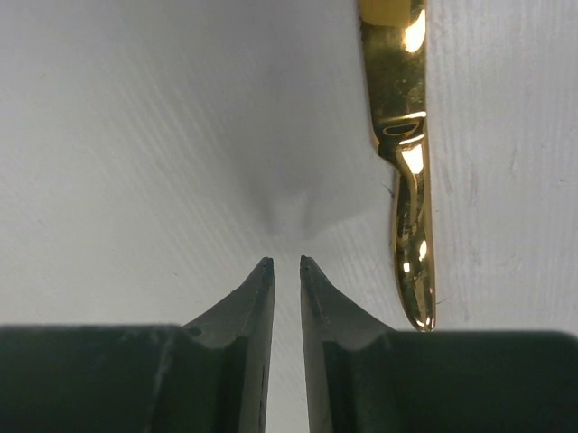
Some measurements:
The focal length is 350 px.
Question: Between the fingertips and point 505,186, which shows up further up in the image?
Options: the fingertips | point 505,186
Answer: point 505,186

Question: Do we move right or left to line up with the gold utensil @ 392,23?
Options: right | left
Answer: right

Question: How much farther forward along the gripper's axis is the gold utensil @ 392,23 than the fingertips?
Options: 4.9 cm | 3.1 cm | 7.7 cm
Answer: 3.1 cm

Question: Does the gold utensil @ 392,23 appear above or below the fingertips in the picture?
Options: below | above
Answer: above

